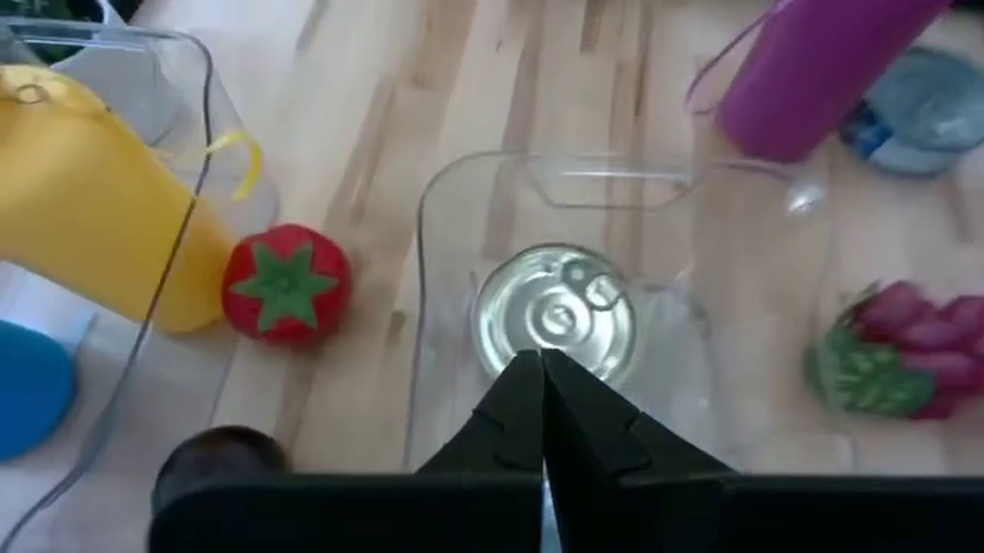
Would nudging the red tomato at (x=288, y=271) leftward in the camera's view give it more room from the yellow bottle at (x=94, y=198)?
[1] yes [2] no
[2]
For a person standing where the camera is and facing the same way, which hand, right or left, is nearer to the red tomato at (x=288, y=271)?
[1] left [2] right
[1]
